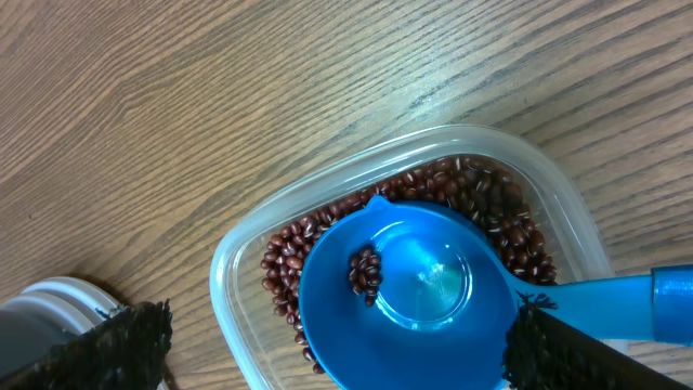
Along the gripper's pointing direction, the small blue scoop lies ahead of the fingertips by 2.1 inches.
Centering the claw on the small blue scoop means moving it 1.5 inches to the right and 2.6 inches down.
